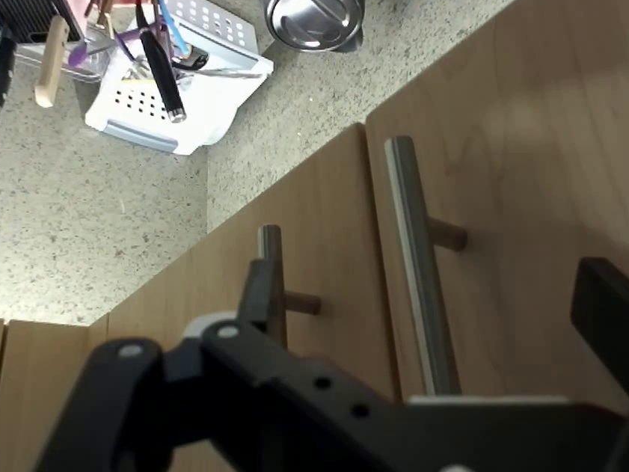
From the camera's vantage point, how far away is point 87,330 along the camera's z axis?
56.2 cm

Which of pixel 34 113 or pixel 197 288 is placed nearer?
pixel 197 288

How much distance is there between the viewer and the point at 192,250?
0.408 metres

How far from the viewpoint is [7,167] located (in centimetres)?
86.8

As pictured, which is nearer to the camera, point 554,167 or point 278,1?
point 554,167

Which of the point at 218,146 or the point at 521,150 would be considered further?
the point at 218,146

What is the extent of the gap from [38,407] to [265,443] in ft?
1.616

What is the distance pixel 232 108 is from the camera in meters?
0.938

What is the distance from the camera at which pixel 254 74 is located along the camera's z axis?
89.9 centimetres

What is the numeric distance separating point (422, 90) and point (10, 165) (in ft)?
2.669

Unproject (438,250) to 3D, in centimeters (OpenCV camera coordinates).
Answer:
(5.1, 0.6, 22.3)

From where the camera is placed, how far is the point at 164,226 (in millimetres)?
1001

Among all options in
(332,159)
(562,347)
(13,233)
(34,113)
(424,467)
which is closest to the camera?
(424,467)

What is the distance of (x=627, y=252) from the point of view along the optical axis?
0.540 ft

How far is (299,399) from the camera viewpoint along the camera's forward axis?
0.290 feet

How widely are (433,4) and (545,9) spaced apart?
529 mm

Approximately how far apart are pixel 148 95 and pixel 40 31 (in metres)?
0.386

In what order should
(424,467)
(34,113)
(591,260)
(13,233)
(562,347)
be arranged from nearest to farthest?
(424,467), (591,260), (562,347), (13,233), (34,113)

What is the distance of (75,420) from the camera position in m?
0.091

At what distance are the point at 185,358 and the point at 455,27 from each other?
2.070 ft

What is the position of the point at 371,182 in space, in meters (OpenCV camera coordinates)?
(0.028, -0.027, 0.270)

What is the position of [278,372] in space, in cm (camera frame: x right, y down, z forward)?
(-0.6, 2.4, 9.6)

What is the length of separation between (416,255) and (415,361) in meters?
0.053
